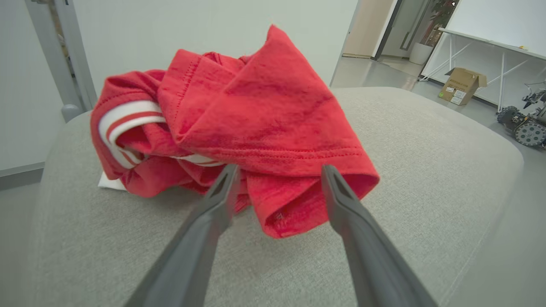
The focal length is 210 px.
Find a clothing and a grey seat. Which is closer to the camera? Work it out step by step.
Clothing: at (245, 111), depth ≈ 13.7 cm
Grey seat: at (103, 229), depth ≈ 18.4 cm
Comparison: 13.7 < 18.4
Closer: clothing
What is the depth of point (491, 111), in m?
2.363
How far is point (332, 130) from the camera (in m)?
0.143
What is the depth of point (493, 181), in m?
0.384
